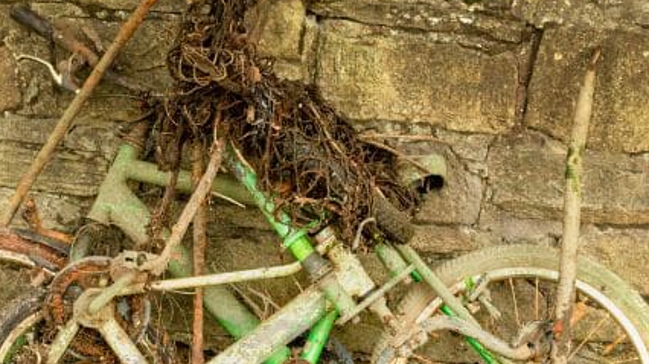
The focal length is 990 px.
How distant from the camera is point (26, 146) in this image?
149 inches

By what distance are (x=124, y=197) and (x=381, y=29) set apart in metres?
1.10

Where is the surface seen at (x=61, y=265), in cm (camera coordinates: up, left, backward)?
(-28, 89, -333)

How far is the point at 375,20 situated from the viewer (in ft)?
11.8

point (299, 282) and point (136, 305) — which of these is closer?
point (136, 305)

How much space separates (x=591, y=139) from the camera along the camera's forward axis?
367cm

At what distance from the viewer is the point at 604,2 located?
11.6 ft

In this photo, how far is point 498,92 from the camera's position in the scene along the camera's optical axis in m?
3.63

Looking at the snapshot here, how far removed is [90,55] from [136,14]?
0.87 feet

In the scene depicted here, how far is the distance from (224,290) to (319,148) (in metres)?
0.71

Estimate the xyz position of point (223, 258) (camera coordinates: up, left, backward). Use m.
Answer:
(-0.30, 0.40, -3.86)

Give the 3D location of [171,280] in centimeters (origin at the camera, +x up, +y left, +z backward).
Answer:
(-32, 49, -315)

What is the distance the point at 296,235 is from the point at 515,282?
1015 millimetres

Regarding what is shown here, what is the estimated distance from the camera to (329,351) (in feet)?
11.7

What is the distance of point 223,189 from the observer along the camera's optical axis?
135 inches

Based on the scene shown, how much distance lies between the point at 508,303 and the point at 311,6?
135 cm

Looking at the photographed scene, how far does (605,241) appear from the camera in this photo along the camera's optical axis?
12.3 ft

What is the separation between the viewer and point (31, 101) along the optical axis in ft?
12.3

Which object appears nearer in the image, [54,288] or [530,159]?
[54,288]

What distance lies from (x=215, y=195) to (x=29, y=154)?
0.75 meters
